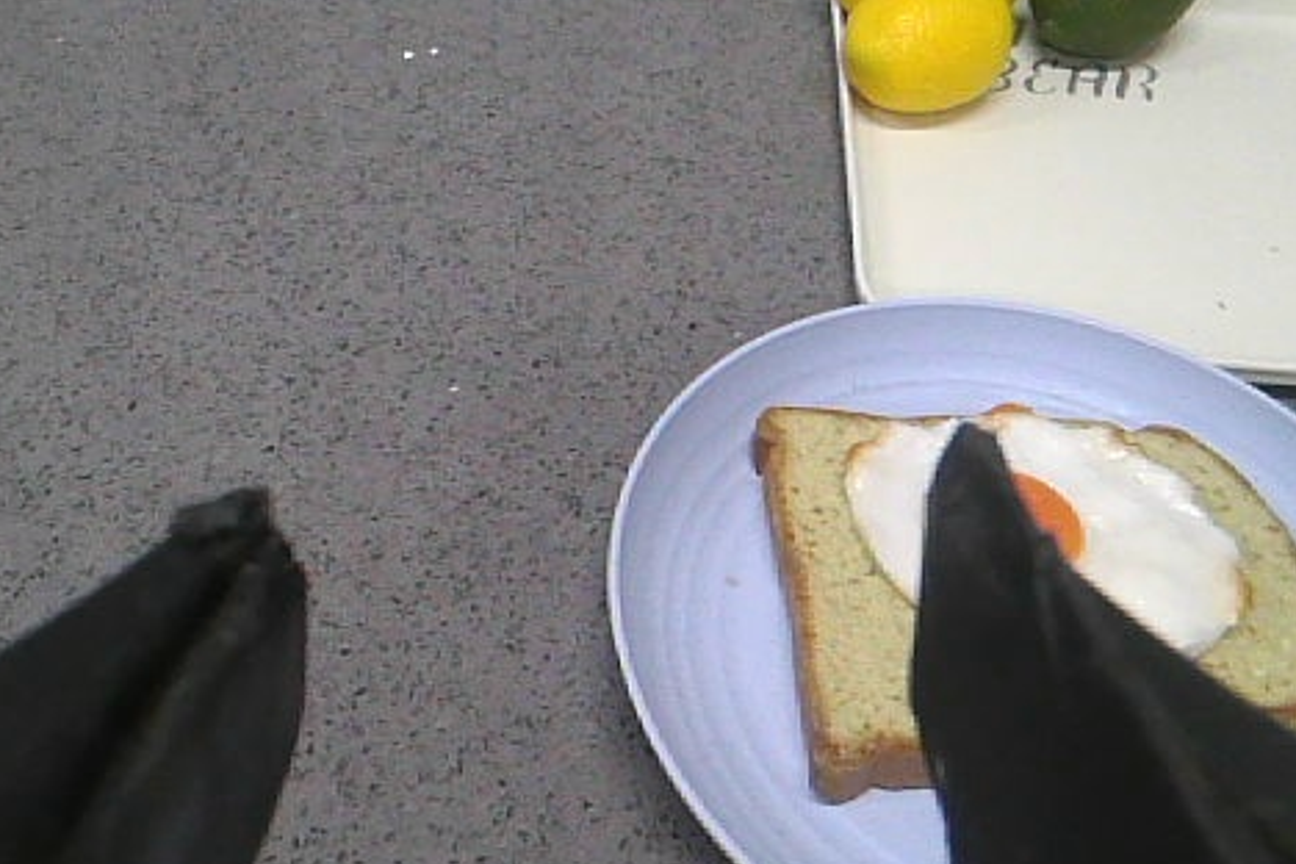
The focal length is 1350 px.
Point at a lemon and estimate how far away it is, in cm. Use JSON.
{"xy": [929, 34], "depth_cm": 53.8}
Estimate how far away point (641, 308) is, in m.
0.48
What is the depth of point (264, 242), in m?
0.49
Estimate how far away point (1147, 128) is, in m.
0.57
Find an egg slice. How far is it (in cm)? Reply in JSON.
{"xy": [1125, 519], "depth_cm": 36.7}
